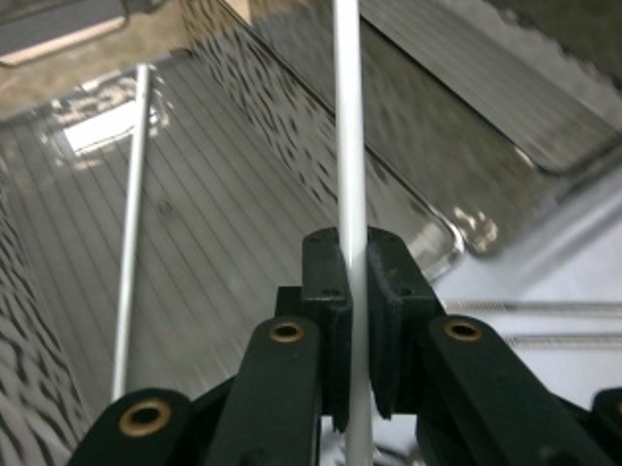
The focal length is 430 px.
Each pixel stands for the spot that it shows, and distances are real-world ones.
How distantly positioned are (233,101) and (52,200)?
127mm

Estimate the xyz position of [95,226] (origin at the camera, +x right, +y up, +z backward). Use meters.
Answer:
(-0.119, 0.004, -0.237)

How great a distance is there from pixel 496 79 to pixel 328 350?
294 millimetres

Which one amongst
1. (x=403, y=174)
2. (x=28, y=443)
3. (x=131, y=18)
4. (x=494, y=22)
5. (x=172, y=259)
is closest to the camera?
(x=28, y=443)

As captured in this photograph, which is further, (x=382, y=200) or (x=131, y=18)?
(x=131, y=18)

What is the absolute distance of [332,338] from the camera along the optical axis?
0.249 ft

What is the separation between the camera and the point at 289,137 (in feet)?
0.76

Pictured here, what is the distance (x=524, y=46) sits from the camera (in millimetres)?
310

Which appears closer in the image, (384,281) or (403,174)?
(384,281)

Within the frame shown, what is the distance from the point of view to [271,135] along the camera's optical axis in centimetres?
25.4

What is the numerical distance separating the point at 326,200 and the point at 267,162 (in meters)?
0.05

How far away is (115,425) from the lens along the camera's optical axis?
0.178 ft

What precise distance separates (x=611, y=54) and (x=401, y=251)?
0.857ft

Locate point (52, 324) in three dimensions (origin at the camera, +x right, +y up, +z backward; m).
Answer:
(-0.125, -0.044, -0.205)

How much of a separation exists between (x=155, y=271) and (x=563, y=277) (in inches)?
8.54

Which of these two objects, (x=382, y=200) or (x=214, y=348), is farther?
(x=214, y=348)

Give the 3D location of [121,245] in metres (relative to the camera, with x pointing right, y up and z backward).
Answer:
(-0.102, -0.007, -0.230)

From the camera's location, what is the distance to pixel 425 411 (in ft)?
0.24

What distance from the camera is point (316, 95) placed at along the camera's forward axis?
7.37 inches

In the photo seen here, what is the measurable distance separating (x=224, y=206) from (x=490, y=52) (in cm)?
23.4

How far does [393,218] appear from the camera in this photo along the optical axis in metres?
0.18

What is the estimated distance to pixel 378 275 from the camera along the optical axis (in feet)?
0.29

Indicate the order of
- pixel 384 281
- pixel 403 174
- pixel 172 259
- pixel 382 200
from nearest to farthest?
pixel 384 281 < pixel 382 200 < pixel 172 259 < pixel 403 174
